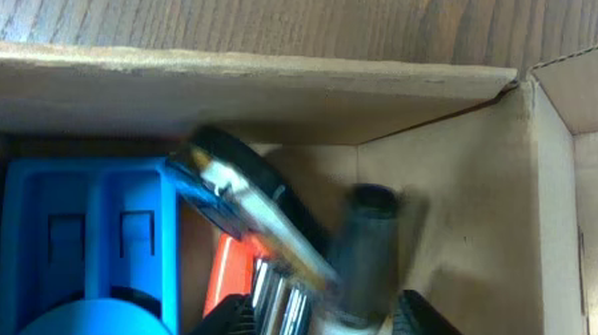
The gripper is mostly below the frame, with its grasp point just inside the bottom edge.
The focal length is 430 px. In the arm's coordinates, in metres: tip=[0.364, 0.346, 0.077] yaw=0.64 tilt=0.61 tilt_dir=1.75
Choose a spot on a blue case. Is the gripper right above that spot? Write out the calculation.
Blue case: at (85, 287)
Spot straight below the gripper: (267, 278)
Error right in the picture ≈ -0.059 m
Error up in the picture ≈ 0.000 m
Picture right, in the arm's axes = (cos(yaw), sin(yaw)) = (cos(0.64), sin(0.64)) = (0.802, 0.597)
Picture up, in the arm's axes = (-sin(yaw), cos(yaw)) = (-0.597, 0.802)
Move = error right * picture right + error up * picture up = -0.059 * (0.802, 0.597) + 0.000 * (-0.597, 0.802) = (-0.047, -0.035) m
Target = tip + move = (0.364, 0.346) + (-0.047, -0.035) = (0.317, 0.311) m
Length of the move = sqrt((-0.047)^2 + (-0.035)^2) = 0.059 m
Lined up (within 0.02 m)? 0.059 >= 0.02, so no
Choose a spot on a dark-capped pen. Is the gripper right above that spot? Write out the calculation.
Dark-capped pen: at (357, 254)
Spot straight below the gripper: (267, 278)
Error right in the picture ≈ 0.020 m
Error up in the picture ≈ 0.012 m
Picture right, in the arm's axes = (cos(yaw), sin(yaw)) = (cos(0.64), sin(0.64)) = (0.802, 0.597)
Picture up, in the arm's axes = (-sin(yaw), cos(yaw)) = (-0.597, 0.802)
Move = error right * picture right + error up * picture up = 0.020 * (0.802, 0.597) + 0.012 * (-0.597, 0.802) = (0.009, 0.022) m
Target = tip + move = (0.364, 0.346) + (0.009, 0.022) = (0.373, 0.368) m
Length of the move = sqrt(0.009^2 + 0.022^2) = 0.024 m
Lined up (within 0.02 m)? 0.024 >= 0.02, so no
